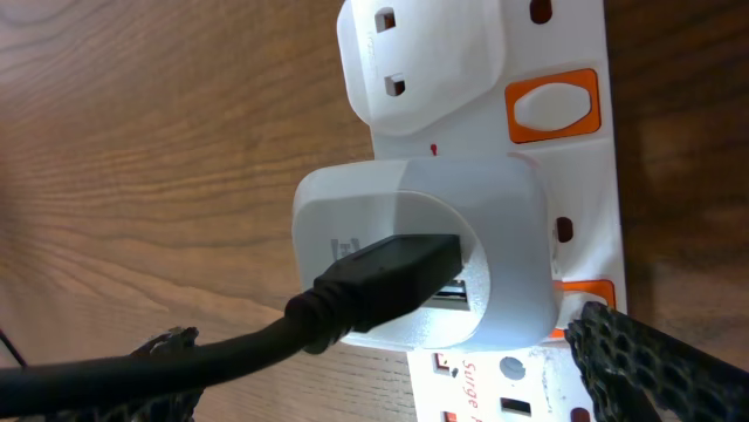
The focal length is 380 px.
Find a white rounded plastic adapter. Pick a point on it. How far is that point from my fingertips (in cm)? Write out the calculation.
Where the fingertips would meet: pixel (370, 348), depth ≈ 9.5 cm
White rounded plastic adapter: pixel (423, 46), depth ≈ 10.6 cm
Forward = object depth − fingertip depth = 10.6 − 9.5 = 1.1 cm
Right of the fingertips ≈ 1.5 cm
Down from the fingertips ≈ -8.0 cm
Total distance = √(forward² + right² + down²) = √(1.1² + 1.5² + (-8.0)²) = 8.2 cm
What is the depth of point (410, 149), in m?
0.12
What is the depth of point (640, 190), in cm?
10.9
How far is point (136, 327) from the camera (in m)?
0.30
